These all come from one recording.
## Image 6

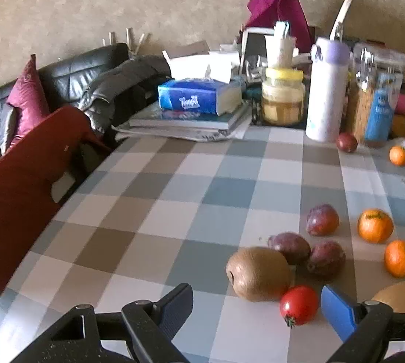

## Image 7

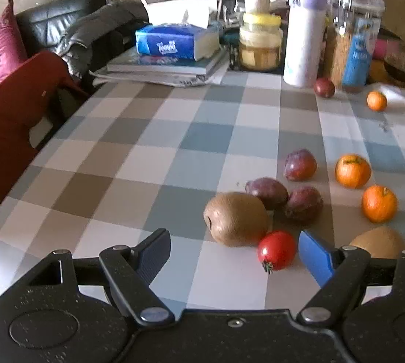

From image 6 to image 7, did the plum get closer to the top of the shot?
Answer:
Yes
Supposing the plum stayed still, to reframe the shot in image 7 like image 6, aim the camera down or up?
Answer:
Up
